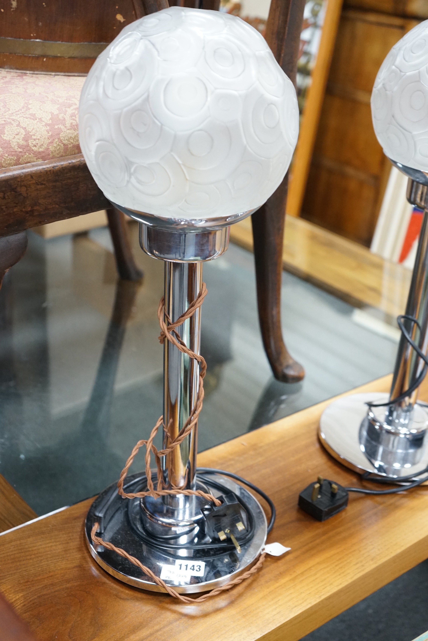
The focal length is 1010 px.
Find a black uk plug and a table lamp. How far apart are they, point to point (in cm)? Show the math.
Black uk plug: pixel (323, 499), depth ≈ 108.0 cm
Table lamp: pixel (182, 195), depth ≈ 80.0 cm
Gap across the image ≈ 32.3 cm
Depth gap = 108.0 - 80.0 = 28.0 cm
Distance = √(gap across the image² + depth gap²) = √(32.3² + 28.0²) = 42.7 cm
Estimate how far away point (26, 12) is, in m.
1.150
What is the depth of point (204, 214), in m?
0.824
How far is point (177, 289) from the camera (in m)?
0.916
